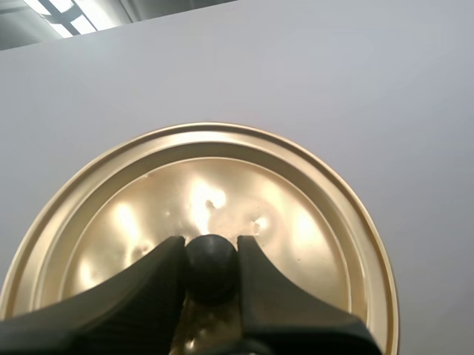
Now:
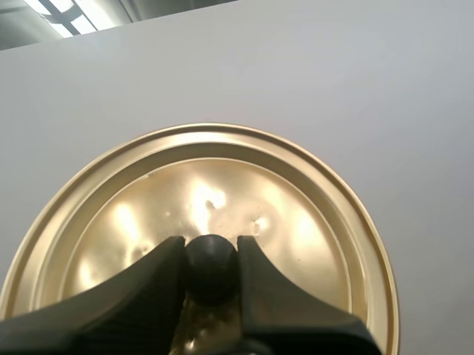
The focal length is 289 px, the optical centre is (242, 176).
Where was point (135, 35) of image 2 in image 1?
[135, 35]
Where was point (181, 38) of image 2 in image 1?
[181, 38]
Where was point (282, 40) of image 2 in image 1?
[282, 40]
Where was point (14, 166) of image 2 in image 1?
[13, 166]
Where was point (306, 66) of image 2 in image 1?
[306, 65]
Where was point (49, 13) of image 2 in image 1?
[48, 13]
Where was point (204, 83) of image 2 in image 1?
[203, 83]
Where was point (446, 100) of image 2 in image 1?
[445, 100]
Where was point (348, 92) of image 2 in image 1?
[348, 91]
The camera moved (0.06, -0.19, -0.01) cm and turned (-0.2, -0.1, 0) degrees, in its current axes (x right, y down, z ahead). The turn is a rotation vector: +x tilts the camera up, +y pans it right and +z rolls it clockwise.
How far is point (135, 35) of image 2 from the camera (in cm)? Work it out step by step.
Same point in image 1: (135, 35)
Lens distortion: small
With the camera's turn undone = (135, 35) rotated by (0.2, 0.1, 0) degrees = (135, 34)
Shift in y = 34 - 35 = -1 px, too small to triangulate
Depth by eye ≈ 43.8 cm
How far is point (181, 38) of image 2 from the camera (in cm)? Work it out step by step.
Same point in image 1: (181, 38)
Lens distortion: small
With the camera's turn undone = (181, 38) rotated by (0.2, 0.1, 0) degrees = (181, 37)
Shift in y = 37 - 38 = -1 px, too small to triangulate
Depth by eye ≈ 43.2 cm
